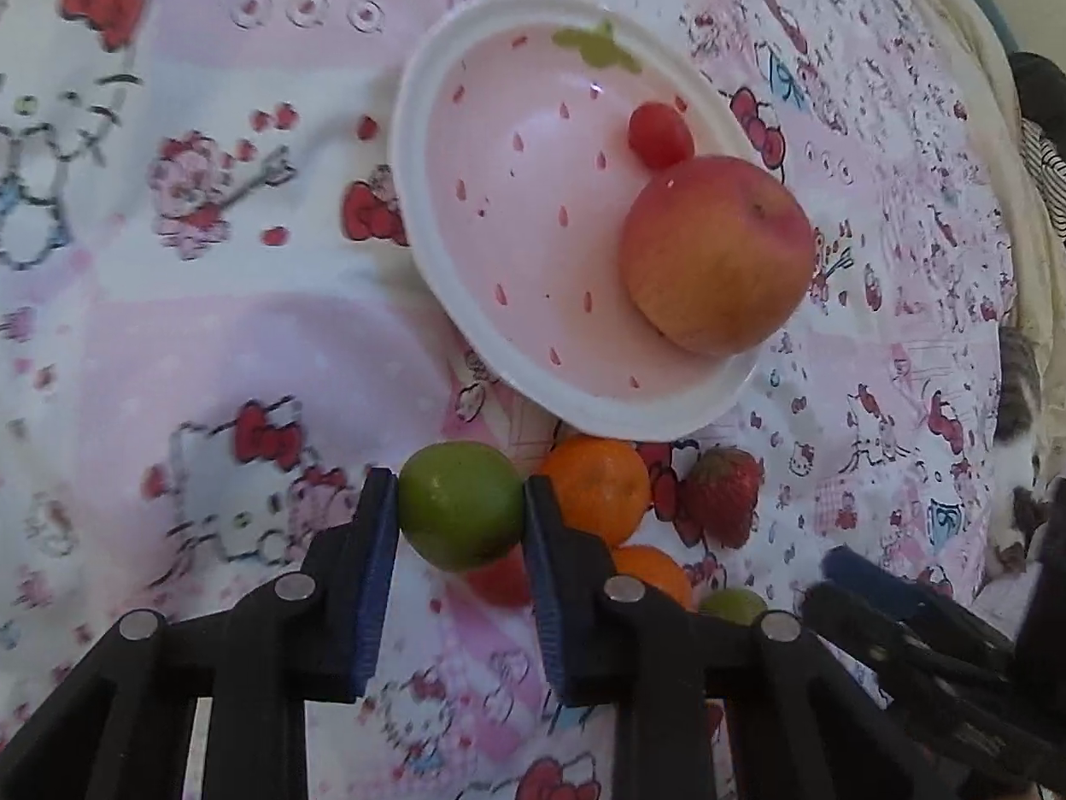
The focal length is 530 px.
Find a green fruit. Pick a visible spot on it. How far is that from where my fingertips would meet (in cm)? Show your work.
Where the fingertips would meet: at (455, 492), depth ≈ 13.1 cm
Green fruit: at (460, 499), depth ≈ 10.9 cm
Ahead = object depth - fingertip depth = 10.9 - 13.1 = -2.2 cm
Right of the fingertips ≈ 0.1 cm
Down from the fingertips ≈ -0.4 cm
Straight-line distance = sqrt(ahead^2 + right^2 + down^2) = sqrt((-2.2)^2 + 0.1^2 + (-0.4)^2) = 2.2 cm
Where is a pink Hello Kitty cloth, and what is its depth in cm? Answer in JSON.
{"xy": [104, 321], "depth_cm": 13.0}
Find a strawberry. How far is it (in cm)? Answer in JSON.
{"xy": [717, 495], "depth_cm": 19.1}
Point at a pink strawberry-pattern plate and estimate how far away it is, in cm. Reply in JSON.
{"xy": [518, 171], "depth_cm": 20.6}
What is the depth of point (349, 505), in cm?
15.9
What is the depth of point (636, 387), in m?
0.202
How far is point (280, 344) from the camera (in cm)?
14.6
